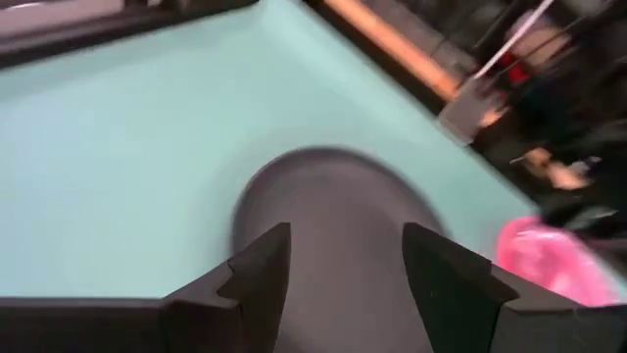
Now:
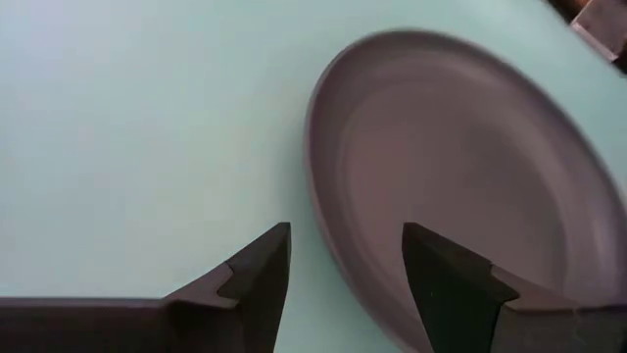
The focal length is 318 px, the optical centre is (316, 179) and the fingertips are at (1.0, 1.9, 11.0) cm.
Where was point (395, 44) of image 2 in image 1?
[305, 157]
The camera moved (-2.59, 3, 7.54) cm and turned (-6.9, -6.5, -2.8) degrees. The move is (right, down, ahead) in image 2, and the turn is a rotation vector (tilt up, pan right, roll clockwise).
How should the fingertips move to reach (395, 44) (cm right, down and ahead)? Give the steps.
In image 1: (305, 157)
Lens distortion: small
With the camera's turn undone = (305, 157) rotated by (6.9, 6.5, 2.8) degrees = (343, 118)
Shift in y = 118 - 44 = 74 px
Pixels from centre = 118 - 179 = -61 px
Depth = (focal length * move down - pixels from centre * move ahead) / shift = (318 * 3 - (-61) * 7.54) / 74 = (954 - (-459.94)) / 74 = 1413.94 / 74 = 19.1 cm
Right of the camera = (x - centre x) * depth / focal length = (395 - 316) * 19.1 / 318 = 4.7 cm
Down from the camera = (y - centre y) * depth / focal length = (44 - 179) * 19.1 / 318 = -8.1 cm
From the fingertips = (right, down, depth) - fingertips = (4.7, -8.1, 19.1) - (1.0, 1.9, 11.0) = (3.7, -10.0, 8.1) cm
Between the fingers? no
